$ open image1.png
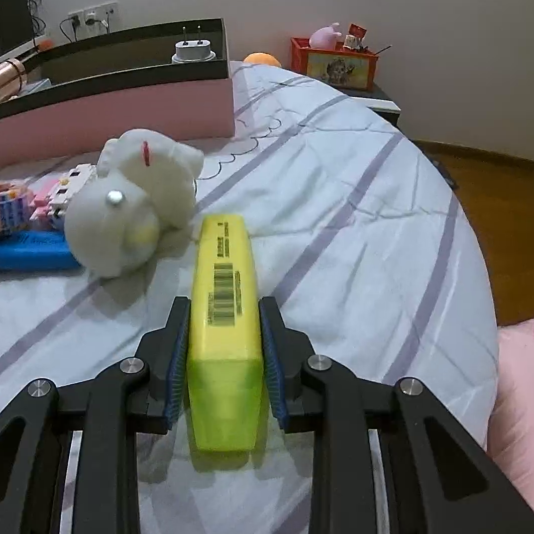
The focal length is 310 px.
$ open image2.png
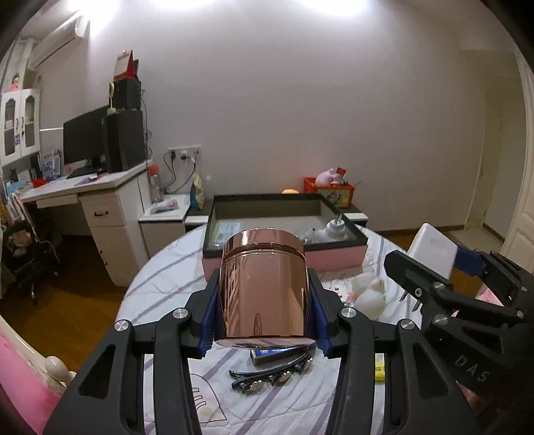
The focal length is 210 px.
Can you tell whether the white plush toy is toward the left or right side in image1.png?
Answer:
Left.
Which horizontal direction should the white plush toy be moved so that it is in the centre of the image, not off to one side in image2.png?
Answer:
Left.
